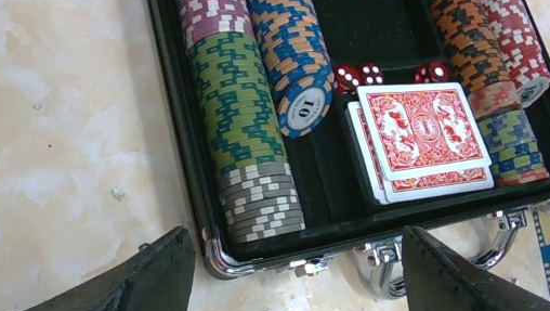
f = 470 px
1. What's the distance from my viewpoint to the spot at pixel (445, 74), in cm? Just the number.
32.6
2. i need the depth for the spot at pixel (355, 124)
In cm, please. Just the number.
28.4
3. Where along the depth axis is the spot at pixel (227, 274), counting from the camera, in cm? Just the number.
22.2
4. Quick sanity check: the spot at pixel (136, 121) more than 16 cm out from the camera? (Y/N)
Y
